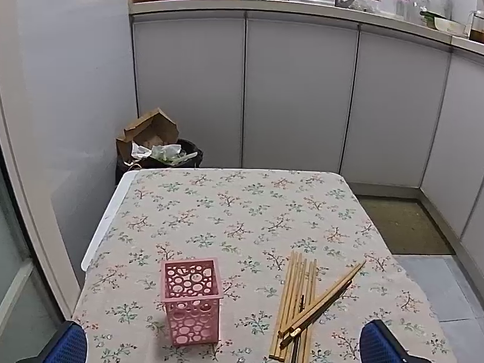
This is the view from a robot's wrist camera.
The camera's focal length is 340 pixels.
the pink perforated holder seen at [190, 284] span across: 7.0 centimeters
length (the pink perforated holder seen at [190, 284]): 12.0 centimeters
